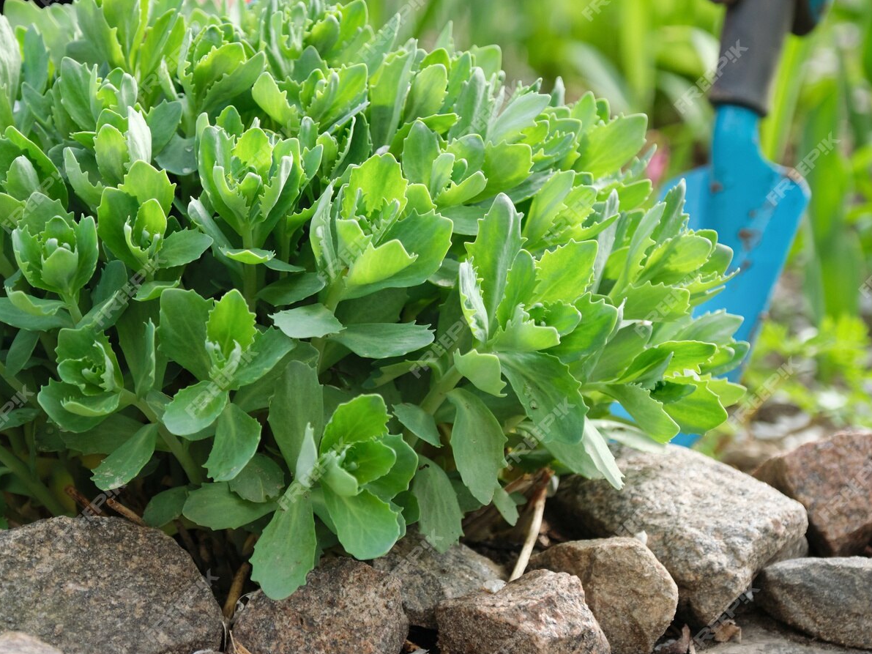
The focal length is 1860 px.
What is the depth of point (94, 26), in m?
0.750
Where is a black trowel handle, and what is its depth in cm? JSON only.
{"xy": [759, 17], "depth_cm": 96.4}
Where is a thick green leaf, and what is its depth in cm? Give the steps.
Pixel: (477, 445)
Edges: (463, 389), (487, 502)
Apparent span = sqrt((487 - 463)**2 + (502 - 389)**2) = 116 px
Actual span ~ 4.3 cm
Depth = focal length * actual span / apparent span = 1860 * 4.3 / 116 = 68.9 cm
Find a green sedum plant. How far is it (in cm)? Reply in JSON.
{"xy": [229, 281], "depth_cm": 72.9}
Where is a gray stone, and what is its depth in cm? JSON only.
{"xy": [17, 590], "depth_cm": 69.5}
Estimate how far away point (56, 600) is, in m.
0.695
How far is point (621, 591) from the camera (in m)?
0.736
